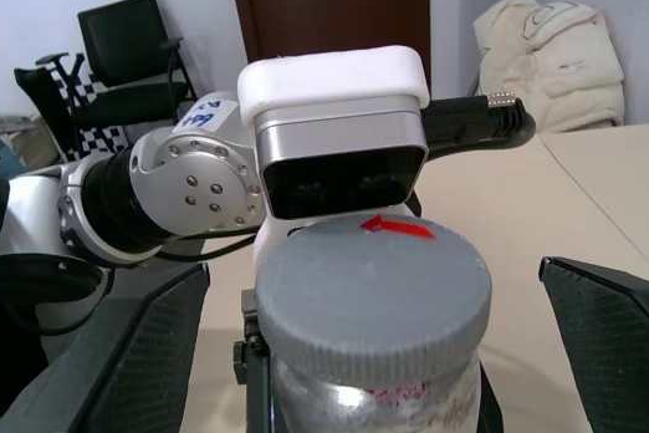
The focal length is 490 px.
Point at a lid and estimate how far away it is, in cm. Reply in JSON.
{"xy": [369, 300], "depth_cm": 7.9}
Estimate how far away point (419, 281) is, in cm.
8.4
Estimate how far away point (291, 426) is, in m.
0.09
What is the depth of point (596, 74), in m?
1.00
